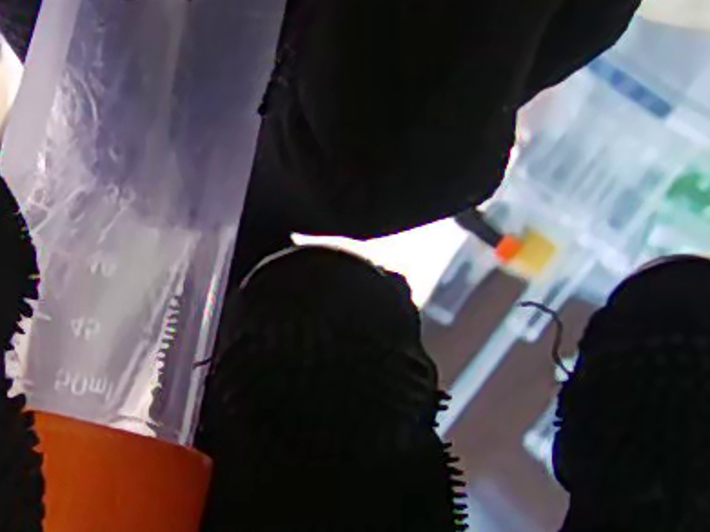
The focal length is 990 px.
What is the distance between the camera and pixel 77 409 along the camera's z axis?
0.116 meters

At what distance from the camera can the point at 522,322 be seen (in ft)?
3.281

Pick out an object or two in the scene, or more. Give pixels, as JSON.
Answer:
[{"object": "clear test tube", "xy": [137, 167]}]

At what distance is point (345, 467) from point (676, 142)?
91.8cm

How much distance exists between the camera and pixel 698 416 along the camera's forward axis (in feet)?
0.352

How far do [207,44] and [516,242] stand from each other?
928 millimetres

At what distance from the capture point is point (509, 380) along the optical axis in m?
0.979

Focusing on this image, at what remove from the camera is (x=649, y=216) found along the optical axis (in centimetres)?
96.9

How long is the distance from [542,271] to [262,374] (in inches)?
35.61

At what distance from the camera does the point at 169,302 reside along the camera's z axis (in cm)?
12.3

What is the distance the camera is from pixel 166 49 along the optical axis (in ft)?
0.418

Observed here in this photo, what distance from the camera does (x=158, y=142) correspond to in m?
0.124

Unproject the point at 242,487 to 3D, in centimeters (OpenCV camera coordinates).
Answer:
(-1.4, 2.7, 12.2)

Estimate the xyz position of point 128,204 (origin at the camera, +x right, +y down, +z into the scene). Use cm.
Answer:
(-2.8, -0.8, 12.2)
